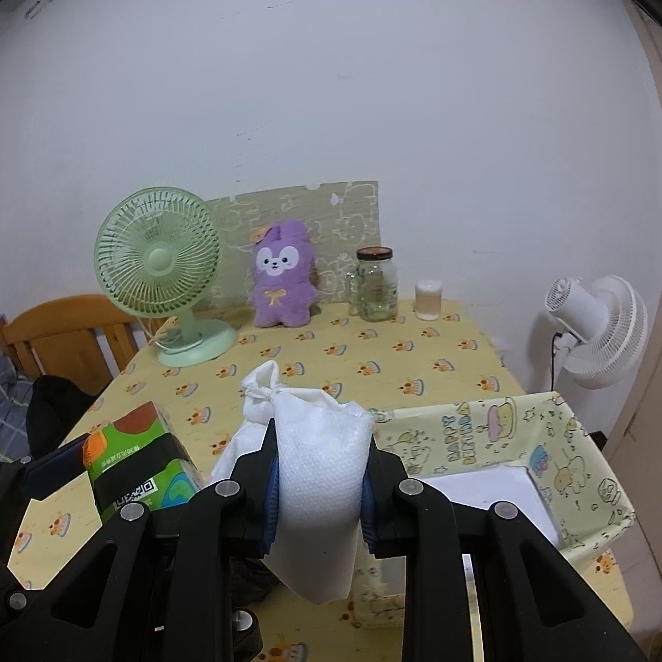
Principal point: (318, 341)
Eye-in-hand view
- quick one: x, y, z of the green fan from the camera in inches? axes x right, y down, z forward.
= (-9.4, -5.7, 16.0)
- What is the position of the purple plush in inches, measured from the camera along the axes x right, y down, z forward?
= (-2.6, -4.4, 24.2)
